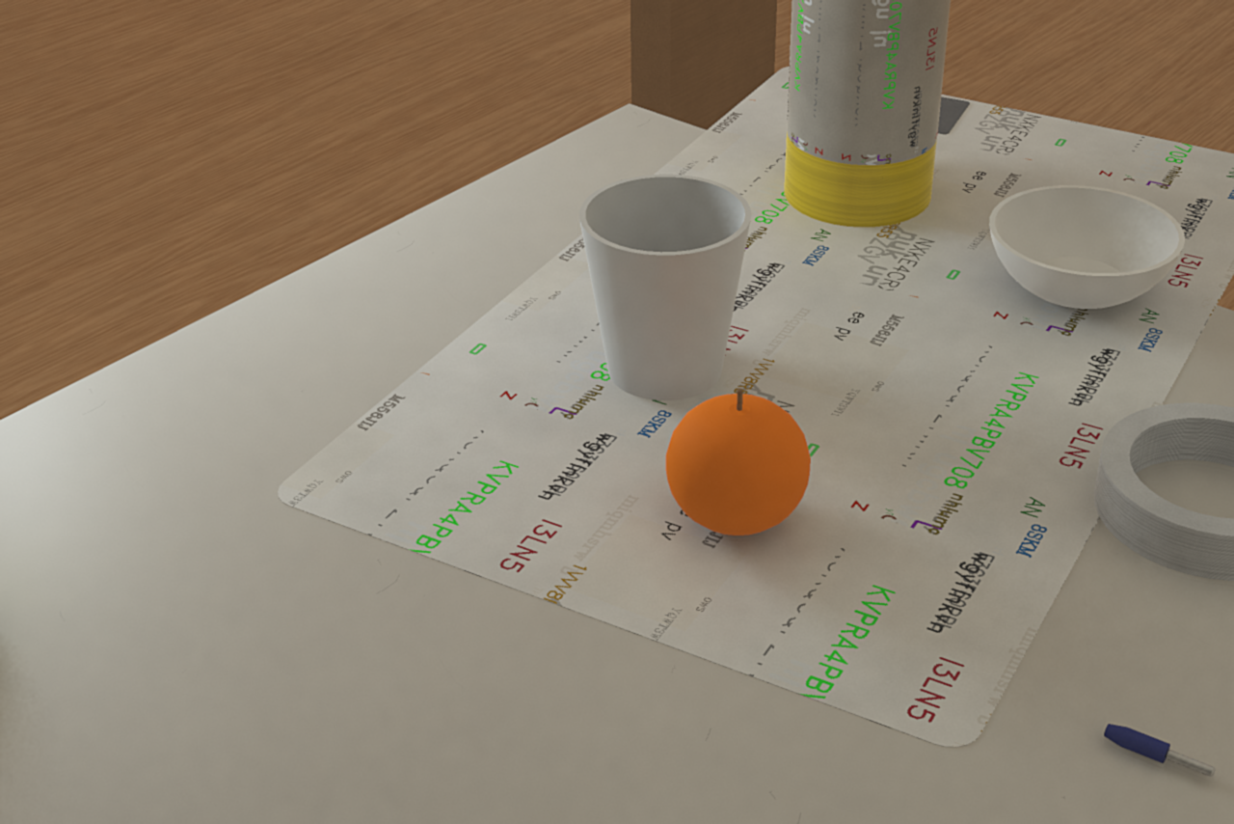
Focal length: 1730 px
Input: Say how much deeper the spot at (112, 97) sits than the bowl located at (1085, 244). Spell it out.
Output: One hundred sixty-seven centimetres
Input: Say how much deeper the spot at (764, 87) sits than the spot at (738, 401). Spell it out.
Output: Forty-three centimetres
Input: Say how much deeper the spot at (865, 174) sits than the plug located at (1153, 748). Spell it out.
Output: Thirty-four centimetres
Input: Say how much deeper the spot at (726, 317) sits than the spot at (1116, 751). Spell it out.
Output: Nineteen centimetres
